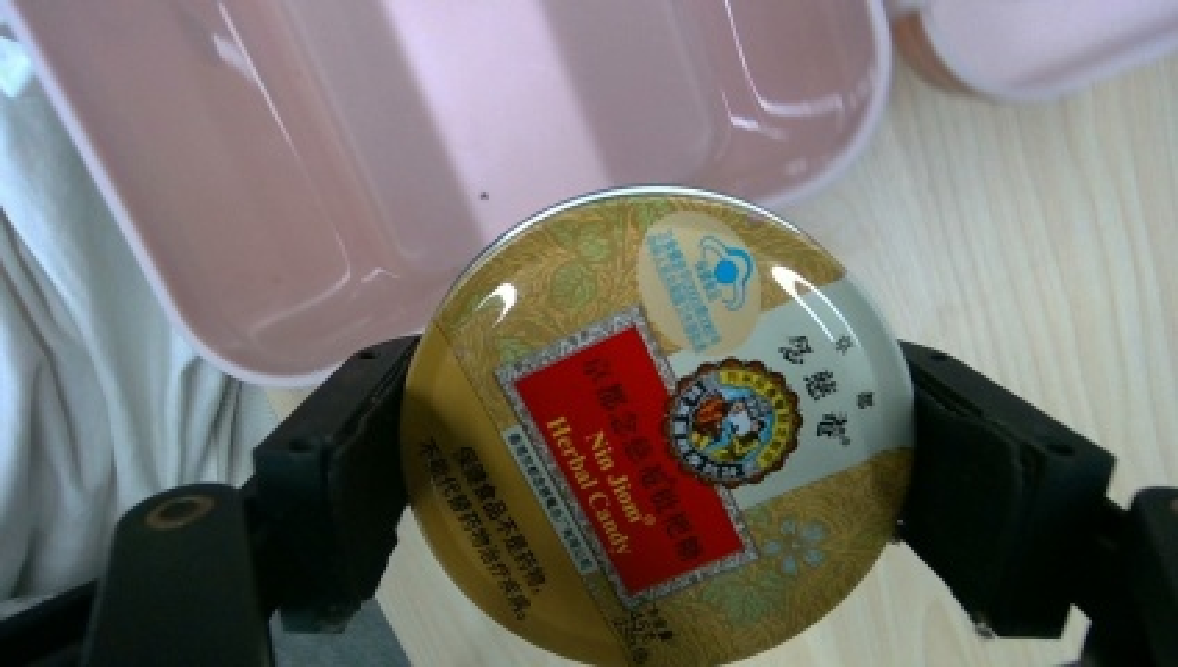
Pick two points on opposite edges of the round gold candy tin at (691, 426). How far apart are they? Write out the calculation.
True size ≈ 6.1 cm
Endpoints: (404, 426), (912, 426)
Size in the image = 912 − 404 = 508 px
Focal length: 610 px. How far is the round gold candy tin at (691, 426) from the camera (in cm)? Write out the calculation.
Distance = focal length × true size / size in the image = 610 × 6.1 / 508 = 7.3 cm
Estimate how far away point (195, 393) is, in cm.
31.4
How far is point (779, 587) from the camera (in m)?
0.07
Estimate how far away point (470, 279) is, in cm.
7.1
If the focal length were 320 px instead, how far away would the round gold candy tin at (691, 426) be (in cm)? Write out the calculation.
Distance = focal length × true size / size in the image = 320 × 6.1 / 508 = 3.8 cm
